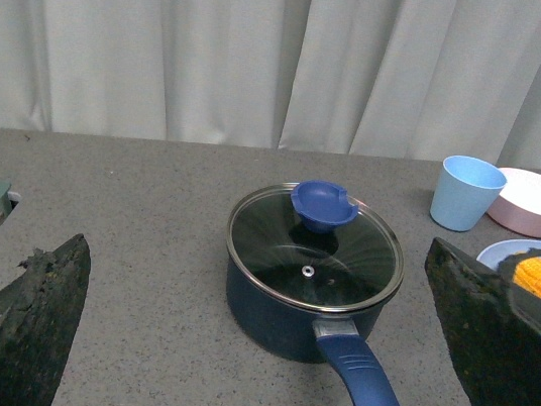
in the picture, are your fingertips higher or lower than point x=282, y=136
lower
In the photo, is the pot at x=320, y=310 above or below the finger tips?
below
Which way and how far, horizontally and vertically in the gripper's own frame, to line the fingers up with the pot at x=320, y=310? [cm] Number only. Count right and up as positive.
(7.1, -18.5)
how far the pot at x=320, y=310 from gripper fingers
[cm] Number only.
24.5
